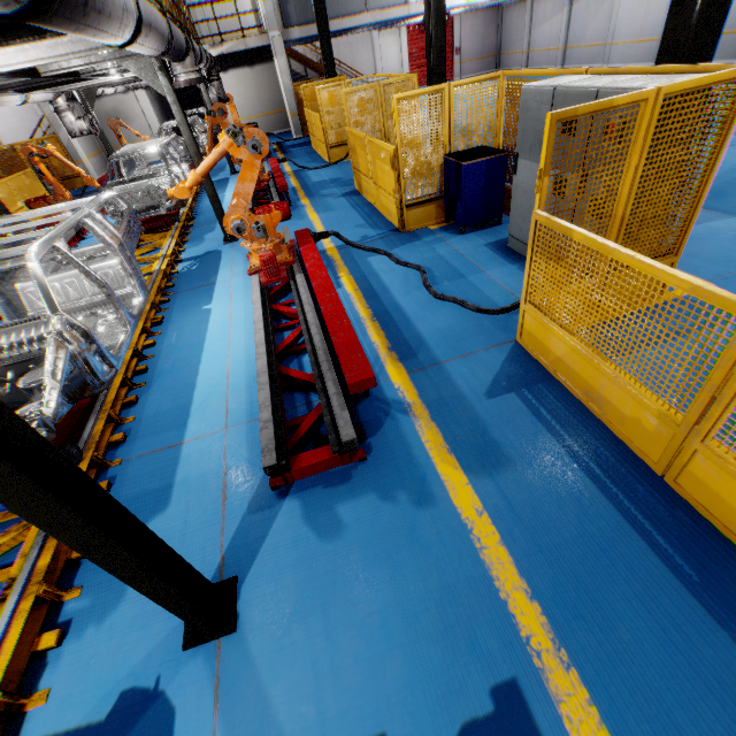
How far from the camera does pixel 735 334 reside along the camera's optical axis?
81.1 inches

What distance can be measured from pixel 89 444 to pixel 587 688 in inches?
182

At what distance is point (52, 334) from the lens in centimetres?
363

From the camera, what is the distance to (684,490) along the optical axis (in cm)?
271

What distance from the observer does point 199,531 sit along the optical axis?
314 cm

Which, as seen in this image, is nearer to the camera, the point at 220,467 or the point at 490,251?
the point at 220,467

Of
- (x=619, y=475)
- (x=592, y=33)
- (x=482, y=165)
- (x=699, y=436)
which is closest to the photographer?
(x=699, y=436)

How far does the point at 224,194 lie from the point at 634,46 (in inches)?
915

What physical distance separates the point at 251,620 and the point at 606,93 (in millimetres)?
5678

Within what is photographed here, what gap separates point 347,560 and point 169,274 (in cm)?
722

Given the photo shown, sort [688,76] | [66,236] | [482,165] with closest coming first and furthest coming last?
[688,76] → [482,165] → [66,236]

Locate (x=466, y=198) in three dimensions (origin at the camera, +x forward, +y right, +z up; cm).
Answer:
(645, 172, 297)

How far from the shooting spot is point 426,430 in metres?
3.57

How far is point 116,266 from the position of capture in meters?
5.71

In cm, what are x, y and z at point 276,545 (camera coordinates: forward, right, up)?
(294, -73, -142)

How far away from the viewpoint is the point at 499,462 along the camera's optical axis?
3184 millimetres

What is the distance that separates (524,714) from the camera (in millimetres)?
2006

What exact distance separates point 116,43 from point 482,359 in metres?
4.46

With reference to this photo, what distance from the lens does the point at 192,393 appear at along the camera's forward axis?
15.0ft

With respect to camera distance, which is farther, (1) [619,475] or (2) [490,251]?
(2) [490,251]

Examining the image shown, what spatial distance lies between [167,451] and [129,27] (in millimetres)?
3790

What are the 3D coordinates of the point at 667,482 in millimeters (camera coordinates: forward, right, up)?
(2820, 2296, -877)
